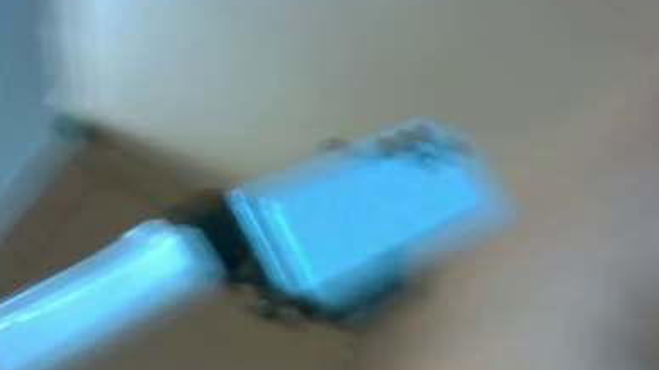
The distance between the camera and pixel <342, 167> comes out to 32.3 cm.
Between pixel <21, 39> and pixel <593, 196>, the nearer to the camera turns out to be pixel <593, 196>.
Going straight from pixel <342, 167> to pixel <208, 85> covers 67.7 cm.
Between pixel <208, 85> and pixel <38, 340>, the lens is nearest to pixel <38, 340>.
The estimated distance from pixel <593, 196> to pixel <512, 5> is 22.7 cm.
Of the two, pixel <107, 160> and pixel <512, 5>, the farther is pixel <107, 160>.
The segment joining pixel <107, 160> and pixel <21, 39> has a length of 29.3 cm.
